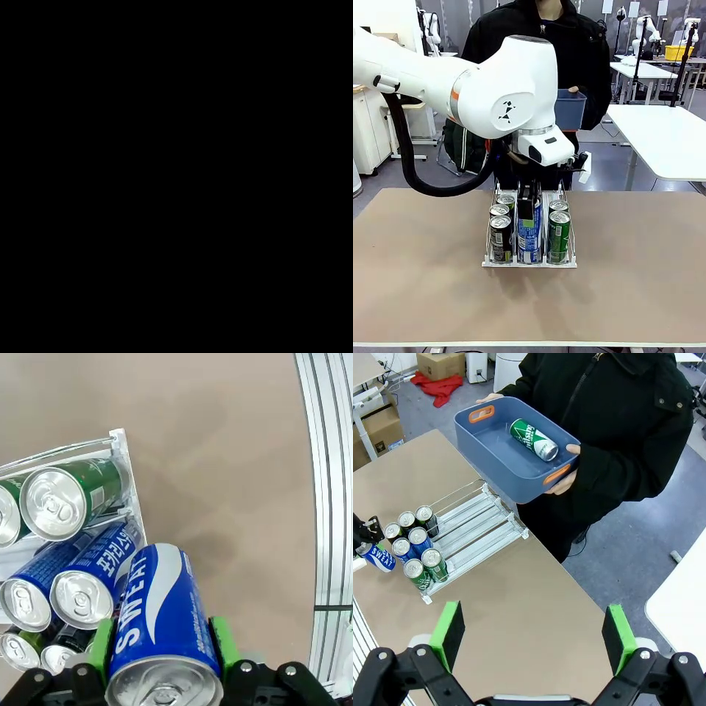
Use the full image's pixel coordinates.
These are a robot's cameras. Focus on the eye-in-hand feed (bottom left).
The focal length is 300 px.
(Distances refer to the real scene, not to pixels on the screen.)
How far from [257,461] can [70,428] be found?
0.700ft

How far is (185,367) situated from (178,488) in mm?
136

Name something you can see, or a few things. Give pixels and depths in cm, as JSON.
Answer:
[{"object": "blue-and-white aluminium can", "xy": [161, 612], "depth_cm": 12.9}]

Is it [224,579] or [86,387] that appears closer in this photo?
[86,387]

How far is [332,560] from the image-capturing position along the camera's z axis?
47.6 centimetres

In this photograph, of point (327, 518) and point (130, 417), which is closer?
point (130, 417)

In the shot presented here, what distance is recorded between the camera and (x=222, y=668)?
0.364ft

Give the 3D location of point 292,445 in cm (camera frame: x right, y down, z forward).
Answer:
(13.0, -9.5, 30.5)

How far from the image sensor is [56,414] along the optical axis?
0.305m

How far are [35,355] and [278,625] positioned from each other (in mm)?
468

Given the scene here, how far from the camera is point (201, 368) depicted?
28.5cm

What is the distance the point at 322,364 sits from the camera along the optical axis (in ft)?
1.262

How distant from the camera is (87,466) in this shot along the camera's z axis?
0.218 metres

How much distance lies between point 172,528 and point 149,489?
2.03 inches

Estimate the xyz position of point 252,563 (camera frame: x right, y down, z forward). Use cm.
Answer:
(9.2, 4.1, 34.8)

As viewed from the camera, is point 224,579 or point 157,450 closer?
point 157,450

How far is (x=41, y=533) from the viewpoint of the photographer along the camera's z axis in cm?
19.5

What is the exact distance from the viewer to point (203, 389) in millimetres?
293
